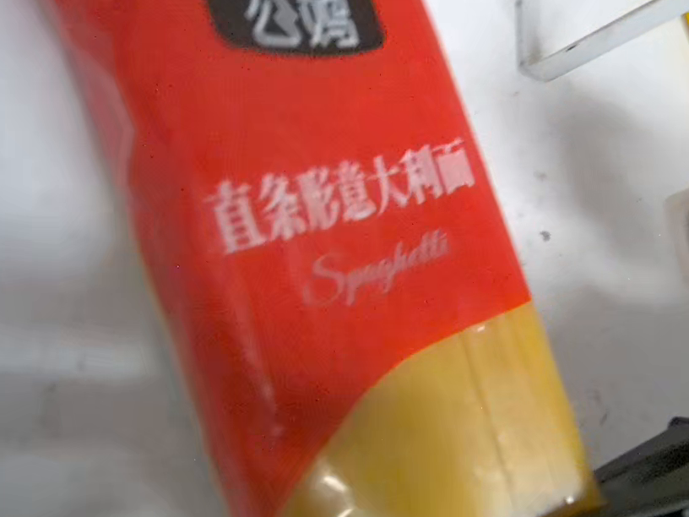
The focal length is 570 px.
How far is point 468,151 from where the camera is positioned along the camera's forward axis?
5.73 inches

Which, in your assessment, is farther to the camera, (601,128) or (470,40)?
(601,128)

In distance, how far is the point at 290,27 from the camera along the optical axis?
5.23 inches

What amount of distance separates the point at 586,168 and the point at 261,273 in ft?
0.564

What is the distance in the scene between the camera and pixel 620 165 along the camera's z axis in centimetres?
25.2

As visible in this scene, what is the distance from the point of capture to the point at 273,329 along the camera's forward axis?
118mm

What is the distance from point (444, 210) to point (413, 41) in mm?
42

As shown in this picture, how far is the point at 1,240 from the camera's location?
12.3cm

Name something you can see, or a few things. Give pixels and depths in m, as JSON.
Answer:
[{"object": "packet", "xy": [295, 131], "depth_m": 0.128}]

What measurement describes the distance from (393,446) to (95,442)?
5.7 cm

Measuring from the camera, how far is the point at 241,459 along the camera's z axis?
0.383 feet

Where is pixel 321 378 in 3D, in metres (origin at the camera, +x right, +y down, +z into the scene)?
(-0.004, 0.023, 0.121)

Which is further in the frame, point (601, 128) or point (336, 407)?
point (601, 128)

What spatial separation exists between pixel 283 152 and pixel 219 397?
47 millimetres

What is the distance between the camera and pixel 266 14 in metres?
0.131

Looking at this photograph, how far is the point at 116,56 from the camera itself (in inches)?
4.75

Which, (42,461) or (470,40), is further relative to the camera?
(470,40)

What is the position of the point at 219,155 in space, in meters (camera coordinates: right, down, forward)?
(-0.022, -0.019, 0.121)
